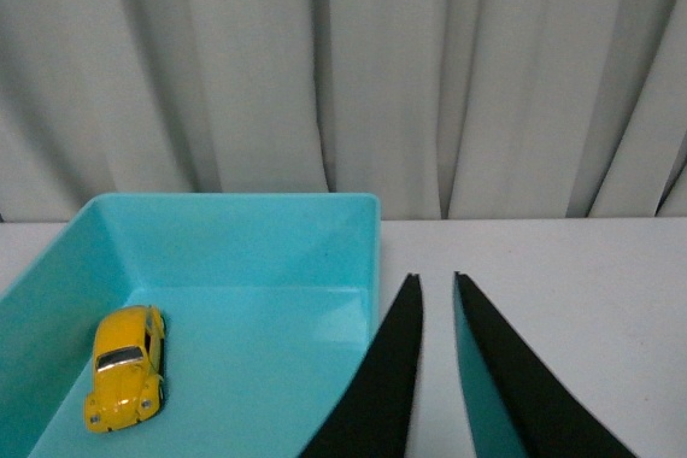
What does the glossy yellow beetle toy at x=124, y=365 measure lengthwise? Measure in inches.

I make the glossy yellow beetle toy at x=124, y=365 about 3.5 in.

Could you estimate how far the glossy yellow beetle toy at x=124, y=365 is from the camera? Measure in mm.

Close to 334 mm.

